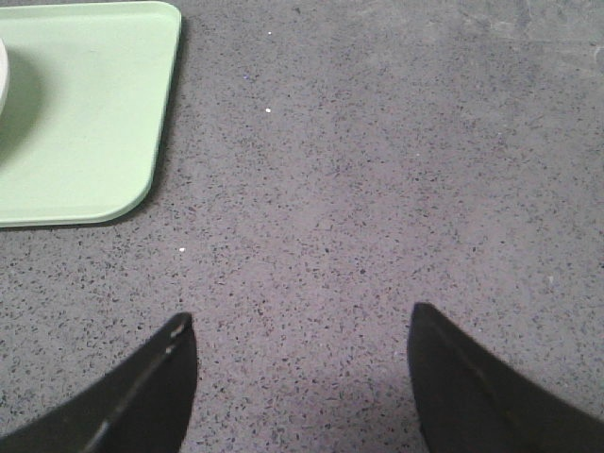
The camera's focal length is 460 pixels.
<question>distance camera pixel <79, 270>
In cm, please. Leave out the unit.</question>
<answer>29.5</answer>
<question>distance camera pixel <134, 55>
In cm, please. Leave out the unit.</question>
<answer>42.6</answer>
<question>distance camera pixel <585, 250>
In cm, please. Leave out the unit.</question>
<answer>29.4</answer>
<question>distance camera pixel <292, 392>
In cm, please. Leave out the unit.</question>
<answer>24.8</answer>
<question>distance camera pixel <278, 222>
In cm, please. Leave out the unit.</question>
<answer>31.4</answer>
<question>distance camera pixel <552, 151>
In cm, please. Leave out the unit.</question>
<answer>34.5</answer>
